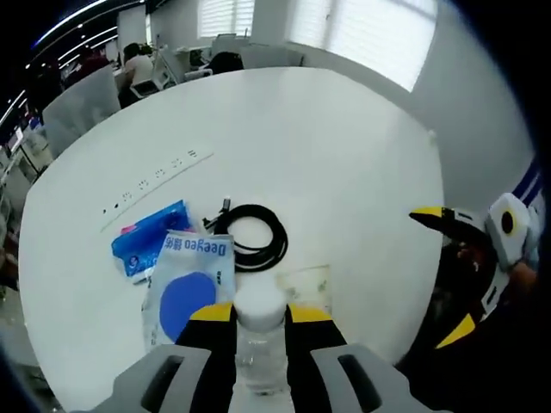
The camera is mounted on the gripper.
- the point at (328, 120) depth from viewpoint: 484 mm.
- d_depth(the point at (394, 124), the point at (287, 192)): 263 mm.
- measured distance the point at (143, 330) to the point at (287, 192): 348 mm.
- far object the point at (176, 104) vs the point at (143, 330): The point at (176, 104).
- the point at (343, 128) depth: 467 mm.
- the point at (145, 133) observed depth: 418 mm.
